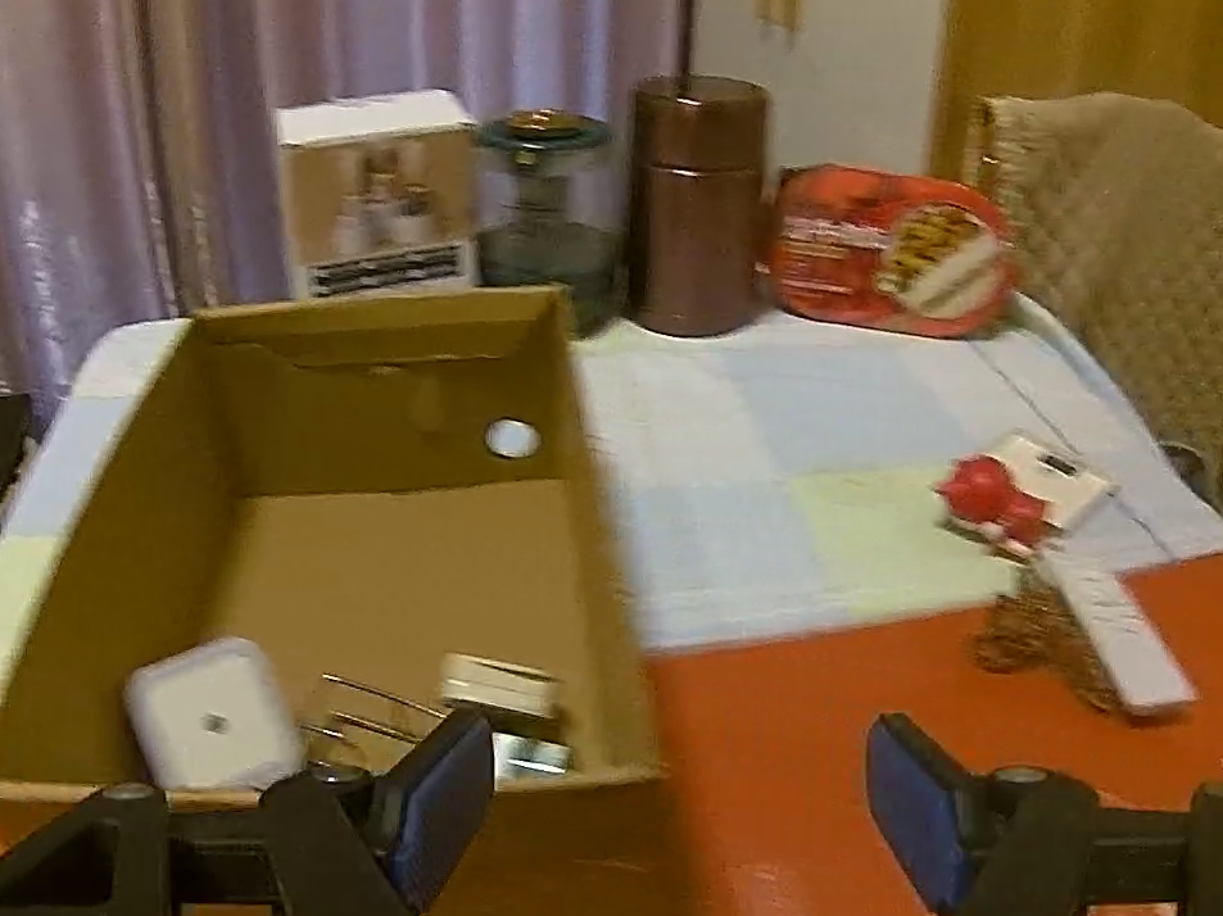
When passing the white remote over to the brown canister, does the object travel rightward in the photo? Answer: No
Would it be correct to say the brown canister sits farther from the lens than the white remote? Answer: Yes
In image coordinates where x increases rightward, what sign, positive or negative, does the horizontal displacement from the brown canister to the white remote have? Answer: Positive
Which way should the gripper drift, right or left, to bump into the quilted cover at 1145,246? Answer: Right
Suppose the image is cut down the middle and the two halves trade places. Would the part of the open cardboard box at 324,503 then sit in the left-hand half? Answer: No
